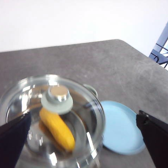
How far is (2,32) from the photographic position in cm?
69.2

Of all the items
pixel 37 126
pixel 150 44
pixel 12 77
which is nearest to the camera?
pixel 37 126

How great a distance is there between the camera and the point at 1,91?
558 mm

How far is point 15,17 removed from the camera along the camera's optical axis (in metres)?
0.681

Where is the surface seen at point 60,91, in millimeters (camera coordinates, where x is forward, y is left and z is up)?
(340, 50, -15)

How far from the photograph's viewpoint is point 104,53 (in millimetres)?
963

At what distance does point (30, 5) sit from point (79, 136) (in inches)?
22.87

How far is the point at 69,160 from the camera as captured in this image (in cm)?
29.6

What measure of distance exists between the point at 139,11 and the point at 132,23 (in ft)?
0.291

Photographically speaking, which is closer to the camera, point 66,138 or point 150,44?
point 66,138

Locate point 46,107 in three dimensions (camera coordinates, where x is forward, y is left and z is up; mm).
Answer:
(337, 80, -49)

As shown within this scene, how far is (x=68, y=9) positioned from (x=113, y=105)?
1.739 feet

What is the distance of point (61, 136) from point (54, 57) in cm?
50.1

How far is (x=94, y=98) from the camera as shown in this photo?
43.3 cm

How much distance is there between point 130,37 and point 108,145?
3.395ft

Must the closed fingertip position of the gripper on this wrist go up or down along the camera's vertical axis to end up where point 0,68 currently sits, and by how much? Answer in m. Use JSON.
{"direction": "up", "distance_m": 0.088}

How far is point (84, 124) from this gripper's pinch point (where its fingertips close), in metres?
0.324

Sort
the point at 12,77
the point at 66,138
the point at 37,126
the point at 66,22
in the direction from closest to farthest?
the point at 66,138 < the point at 37,126 < the point at 12,77 < the point at 66,22

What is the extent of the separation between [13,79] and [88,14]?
1.816 feet

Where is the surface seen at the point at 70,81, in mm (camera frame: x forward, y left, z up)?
(462, 40, 9)

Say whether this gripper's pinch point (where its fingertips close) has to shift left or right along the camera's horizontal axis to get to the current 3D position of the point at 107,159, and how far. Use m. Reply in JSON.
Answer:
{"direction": "right", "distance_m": 0.067}

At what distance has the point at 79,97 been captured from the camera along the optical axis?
44.5 centimetres

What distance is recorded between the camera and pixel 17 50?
773 millimetres

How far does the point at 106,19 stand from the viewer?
1001 mm

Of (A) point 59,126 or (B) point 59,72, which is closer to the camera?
(A) point 59,126

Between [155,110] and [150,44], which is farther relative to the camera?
[150,44]

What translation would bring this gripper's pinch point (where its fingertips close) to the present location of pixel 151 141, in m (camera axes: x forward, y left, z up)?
(-0.022, -0.047, -0.013)
